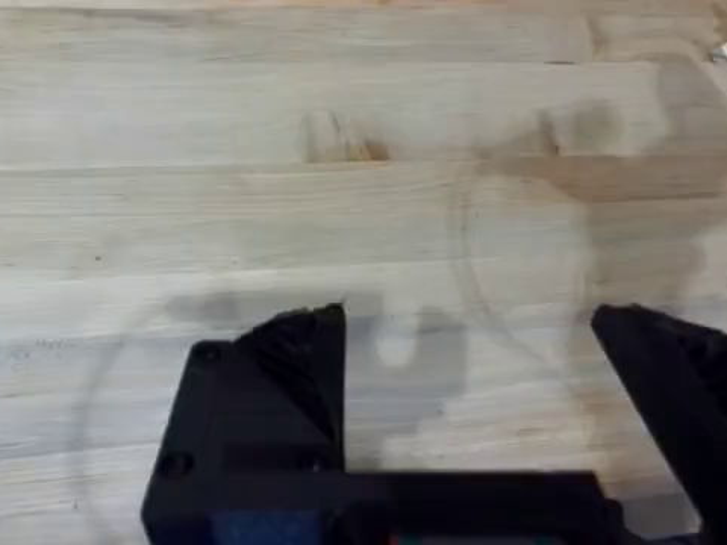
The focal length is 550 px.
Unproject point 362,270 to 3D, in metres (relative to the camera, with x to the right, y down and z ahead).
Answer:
(-0.001, -0.002, 0.482)

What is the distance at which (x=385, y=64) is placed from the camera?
1.646 ft

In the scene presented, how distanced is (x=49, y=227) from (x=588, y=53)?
1.668 feet

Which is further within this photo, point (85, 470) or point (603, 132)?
point (603, 132)

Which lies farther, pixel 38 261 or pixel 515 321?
pixel 515 321

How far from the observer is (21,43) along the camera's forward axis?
0.449 m

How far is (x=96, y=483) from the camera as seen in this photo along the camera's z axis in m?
0.430

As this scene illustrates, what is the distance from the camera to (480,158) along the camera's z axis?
510 mm

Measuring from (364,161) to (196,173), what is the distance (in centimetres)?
14.6

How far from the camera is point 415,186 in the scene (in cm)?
49.7

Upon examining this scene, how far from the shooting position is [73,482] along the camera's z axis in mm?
428

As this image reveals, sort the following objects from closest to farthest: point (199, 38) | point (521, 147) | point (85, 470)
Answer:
point (85, 470)
point (199, 38)
point (521, 147)

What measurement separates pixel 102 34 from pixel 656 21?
518mm

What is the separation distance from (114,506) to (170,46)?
384 millimetres

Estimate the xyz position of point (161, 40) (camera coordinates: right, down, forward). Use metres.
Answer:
(-0.173, -0.199, 0.469)

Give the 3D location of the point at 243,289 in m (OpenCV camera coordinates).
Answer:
(-0.102, 0.015, 0.463)

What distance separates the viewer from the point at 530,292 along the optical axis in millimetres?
508

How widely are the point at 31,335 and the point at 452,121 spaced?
0.401 m

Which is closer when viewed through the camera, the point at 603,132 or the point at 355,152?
the point at 355,152

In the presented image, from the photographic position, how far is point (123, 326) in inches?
17.48

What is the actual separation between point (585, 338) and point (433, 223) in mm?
176

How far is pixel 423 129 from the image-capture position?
0.503 m

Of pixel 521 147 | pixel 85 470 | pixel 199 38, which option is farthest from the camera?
pixel 521 147
